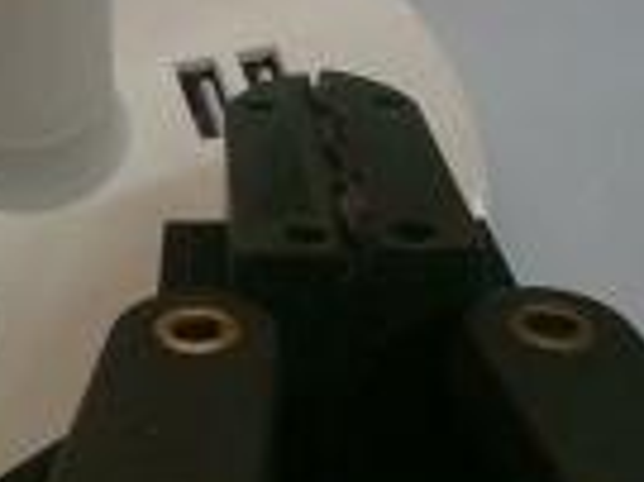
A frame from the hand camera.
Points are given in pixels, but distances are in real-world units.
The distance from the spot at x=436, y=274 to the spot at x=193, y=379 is 2 cm.
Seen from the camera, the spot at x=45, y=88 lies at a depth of 11 cm.
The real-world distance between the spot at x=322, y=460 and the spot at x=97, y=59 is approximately 5 cm.
